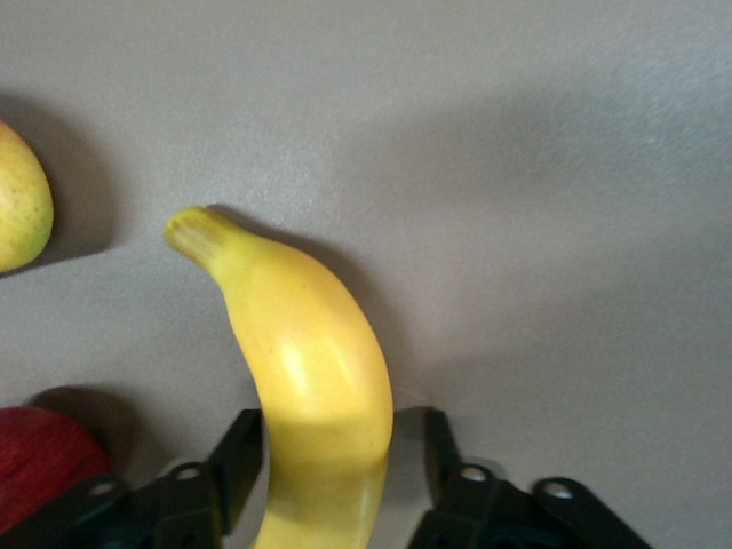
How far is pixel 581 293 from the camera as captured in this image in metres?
0.140

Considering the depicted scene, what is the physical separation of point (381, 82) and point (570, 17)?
2.21 inches

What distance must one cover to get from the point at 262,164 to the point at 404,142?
0.153ft

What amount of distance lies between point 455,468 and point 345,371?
0.039 metres

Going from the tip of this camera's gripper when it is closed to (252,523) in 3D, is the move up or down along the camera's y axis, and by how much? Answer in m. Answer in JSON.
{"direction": "down", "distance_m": 0.035}

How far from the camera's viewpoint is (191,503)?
0.318 feet

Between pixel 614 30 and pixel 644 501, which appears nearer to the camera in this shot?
pixel 614 30

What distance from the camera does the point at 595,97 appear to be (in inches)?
5.05

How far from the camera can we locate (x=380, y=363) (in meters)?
0.131

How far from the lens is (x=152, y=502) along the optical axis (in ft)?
0.357

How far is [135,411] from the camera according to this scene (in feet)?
0.564

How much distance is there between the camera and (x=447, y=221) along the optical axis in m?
0.141

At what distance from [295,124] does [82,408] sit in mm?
140

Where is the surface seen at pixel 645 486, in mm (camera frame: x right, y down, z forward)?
(95, 71, 151)

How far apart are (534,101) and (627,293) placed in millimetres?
66

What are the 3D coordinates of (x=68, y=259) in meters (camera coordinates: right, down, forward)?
(-0.111, -0.007, 0.161)

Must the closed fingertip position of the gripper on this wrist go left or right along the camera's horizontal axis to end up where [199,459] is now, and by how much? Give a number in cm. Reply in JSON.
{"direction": "left", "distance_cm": 5.6}

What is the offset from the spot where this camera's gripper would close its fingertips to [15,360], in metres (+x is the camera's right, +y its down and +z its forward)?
(-0.130, -0.030, 0.010)

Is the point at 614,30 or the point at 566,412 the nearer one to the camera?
the point at 614,30

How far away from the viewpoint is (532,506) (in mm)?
107

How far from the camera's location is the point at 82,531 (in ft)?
0.306

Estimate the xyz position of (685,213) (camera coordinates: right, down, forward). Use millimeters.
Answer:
(95, -20, 131)

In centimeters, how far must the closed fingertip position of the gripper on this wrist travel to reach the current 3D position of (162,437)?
7.1
